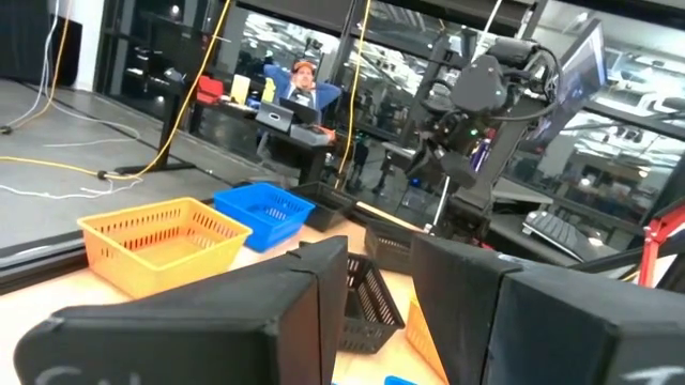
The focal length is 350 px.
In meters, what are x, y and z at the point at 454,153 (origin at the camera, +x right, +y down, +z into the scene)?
(0.183, -0.071, 0.583)

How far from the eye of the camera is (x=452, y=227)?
0.743 metres

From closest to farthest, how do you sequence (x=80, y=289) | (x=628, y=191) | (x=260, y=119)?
(x=80, y=289) < (x=260, y=119) < (x=628, y=191)

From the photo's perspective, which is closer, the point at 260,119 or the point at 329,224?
the point at 329,224

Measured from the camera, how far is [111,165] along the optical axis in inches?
95.11

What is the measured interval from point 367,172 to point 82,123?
251.6cm

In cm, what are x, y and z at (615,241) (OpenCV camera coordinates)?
(209.0, 35.2, 264.8)

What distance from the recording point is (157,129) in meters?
3.439

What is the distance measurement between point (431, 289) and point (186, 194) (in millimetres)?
2551

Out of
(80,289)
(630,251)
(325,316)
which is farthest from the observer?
(630,251)

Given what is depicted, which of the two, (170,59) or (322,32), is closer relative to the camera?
(170,59)

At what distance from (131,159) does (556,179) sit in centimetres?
328.4

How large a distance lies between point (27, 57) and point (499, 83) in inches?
169.04

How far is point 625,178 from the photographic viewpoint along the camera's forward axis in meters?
2.549

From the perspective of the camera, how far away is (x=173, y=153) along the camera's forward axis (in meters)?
3.028

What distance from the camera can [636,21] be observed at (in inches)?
91.84

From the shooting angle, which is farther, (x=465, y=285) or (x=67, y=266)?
(x=67, y=266)

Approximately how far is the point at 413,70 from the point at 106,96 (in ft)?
10.904

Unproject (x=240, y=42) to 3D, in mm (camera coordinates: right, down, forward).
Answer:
(-940, -1369, 3070)

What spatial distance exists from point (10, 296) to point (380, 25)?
8.996 feet

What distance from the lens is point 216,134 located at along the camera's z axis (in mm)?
3499

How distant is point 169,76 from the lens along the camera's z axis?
6.717ft

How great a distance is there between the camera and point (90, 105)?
3.489m
